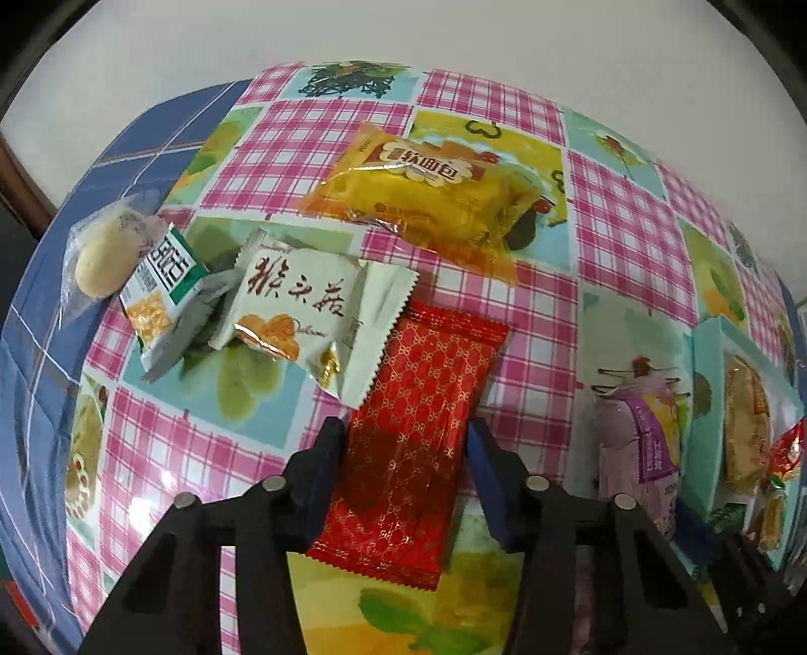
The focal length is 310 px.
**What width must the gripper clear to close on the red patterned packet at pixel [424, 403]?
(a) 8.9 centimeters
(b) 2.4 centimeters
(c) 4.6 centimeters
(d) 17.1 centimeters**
c

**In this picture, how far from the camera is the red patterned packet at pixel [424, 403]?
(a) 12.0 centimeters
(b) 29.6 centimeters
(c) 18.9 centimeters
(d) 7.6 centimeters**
a

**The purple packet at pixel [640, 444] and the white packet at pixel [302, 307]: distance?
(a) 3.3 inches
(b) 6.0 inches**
b

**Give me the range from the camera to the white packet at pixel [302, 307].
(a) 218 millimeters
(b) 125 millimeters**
b

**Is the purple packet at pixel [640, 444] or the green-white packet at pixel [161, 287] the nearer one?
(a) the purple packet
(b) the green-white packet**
a

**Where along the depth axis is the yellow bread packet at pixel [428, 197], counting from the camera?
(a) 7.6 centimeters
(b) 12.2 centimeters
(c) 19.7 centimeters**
b

